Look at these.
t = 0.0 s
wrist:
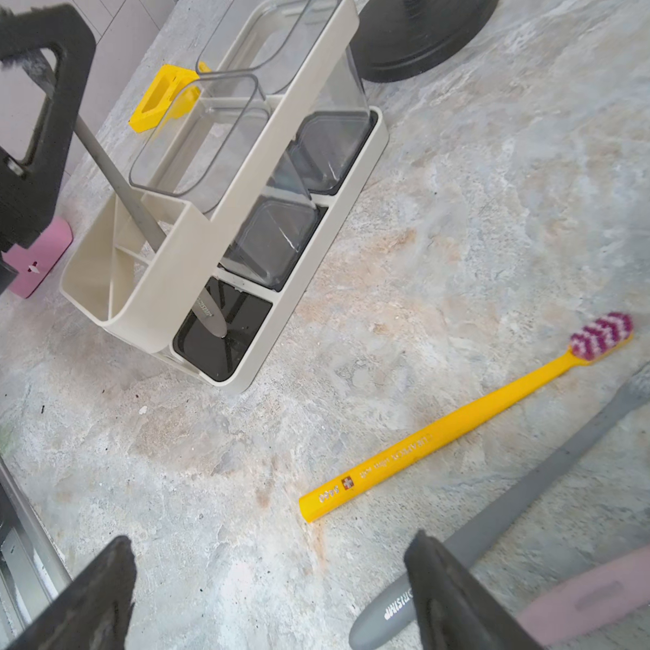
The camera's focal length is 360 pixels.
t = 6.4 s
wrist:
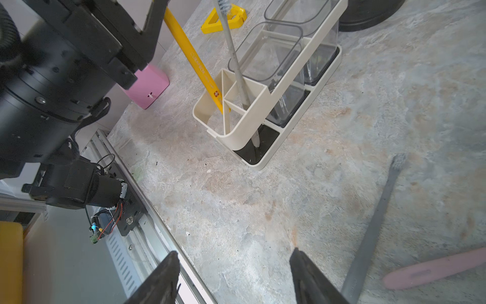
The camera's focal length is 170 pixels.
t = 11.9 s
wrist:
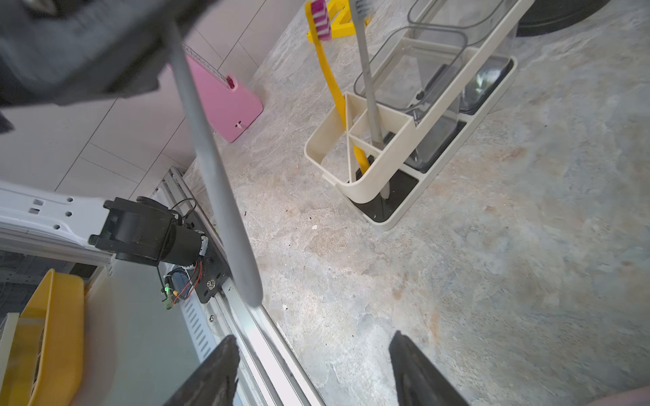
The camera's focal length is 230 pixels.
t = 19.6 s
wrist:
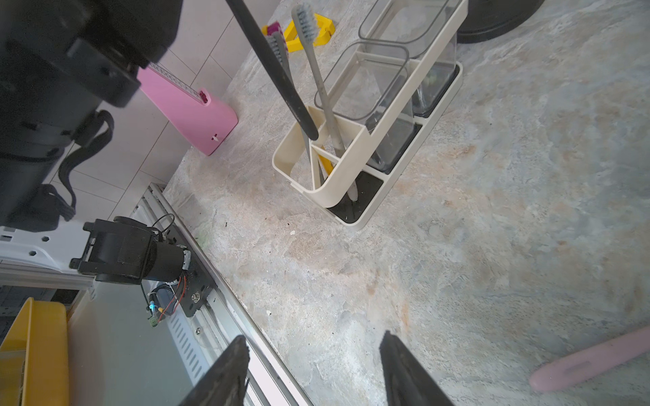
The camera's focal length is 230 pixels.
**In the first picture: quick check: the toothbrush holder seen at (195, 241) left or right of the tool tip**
Left

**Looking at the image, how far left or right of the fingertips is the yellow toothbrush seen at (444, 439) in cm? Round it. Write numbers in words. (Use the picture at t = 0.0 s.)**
Nine centimetres to the right

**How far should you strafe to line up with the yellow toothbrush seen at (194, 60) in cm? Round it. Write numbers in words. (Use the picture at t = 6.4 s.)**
Five centimetres to the left

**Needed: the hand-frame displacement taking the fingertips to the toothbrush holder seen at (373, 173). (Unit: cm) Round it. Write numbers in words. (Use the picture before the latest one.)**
Five centimetres to the right, three centimetres up, twelve centimetres forward

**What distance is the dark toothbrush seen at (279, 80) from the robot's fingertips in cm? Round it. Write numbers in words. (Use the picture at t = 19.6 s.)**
Sixteen centimetres

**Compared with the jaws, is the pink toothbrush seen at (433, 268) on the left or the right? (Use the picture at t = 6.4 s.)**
Right

